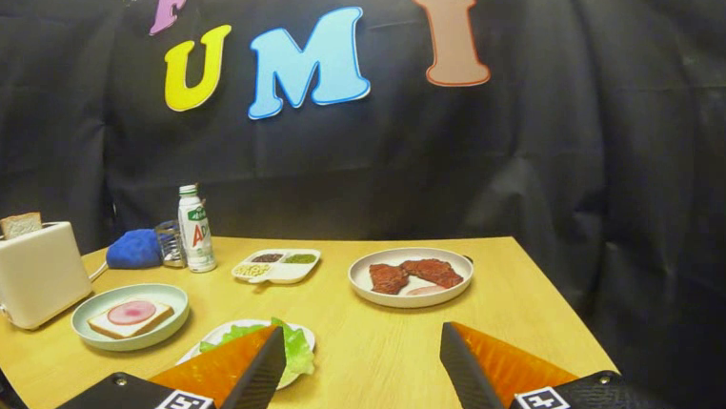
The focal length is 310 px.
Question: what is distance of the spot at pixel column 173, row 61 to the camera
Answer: 79.4 cm

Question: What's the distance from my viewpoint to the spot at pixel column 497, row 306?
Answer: 36.7 cm

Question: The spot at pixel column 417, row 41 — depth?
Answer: 60.2 cm

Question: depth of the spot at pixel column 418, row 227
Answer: 69.3 cm

